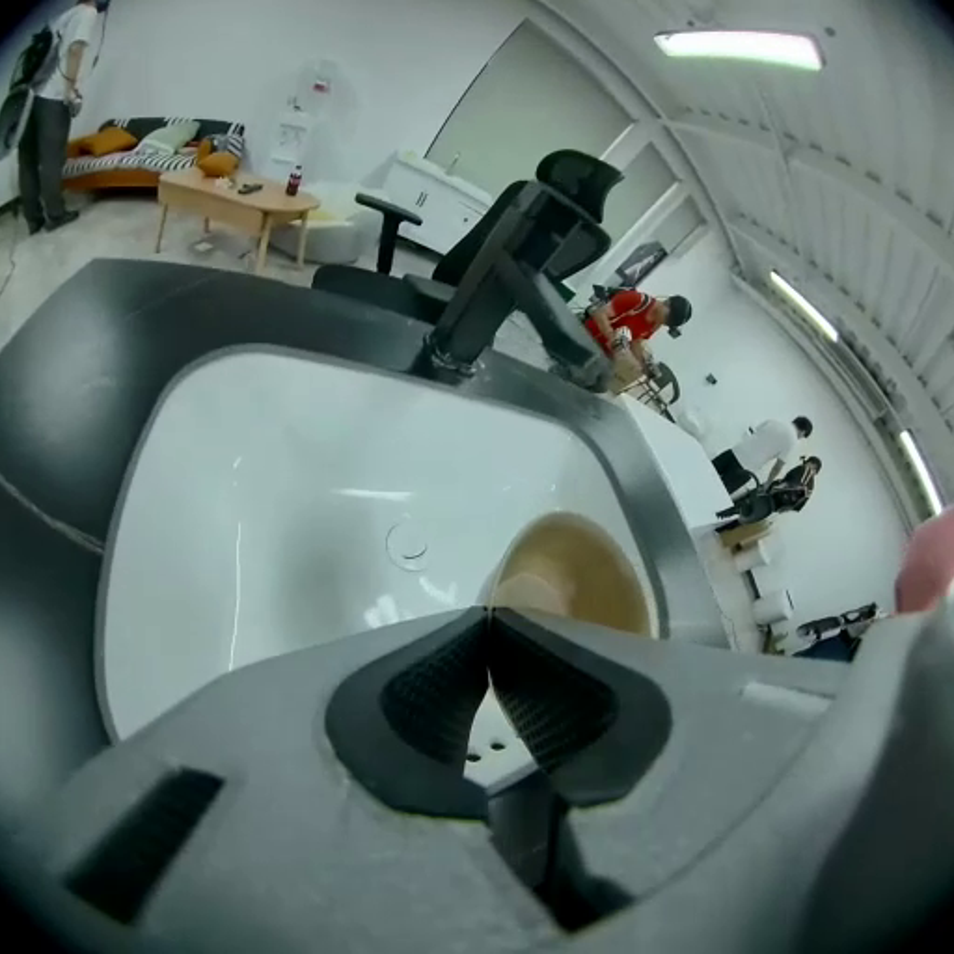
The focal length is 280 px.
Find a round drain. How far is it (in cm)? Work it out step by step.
Position in the image: (407, 545)
Edge pixels: (407, 520), (407, 569)
Apparent size = 569 - 520 = 49 px
Physical size ~ 5.4 cm
Distance = focal length * physical size / apparent size = 280 * 5.4 / 49 = 30.9 cm
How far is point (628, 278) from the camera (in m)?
3.456
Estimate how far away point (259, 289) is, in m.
0.187
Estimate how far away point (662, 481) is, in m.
0.448
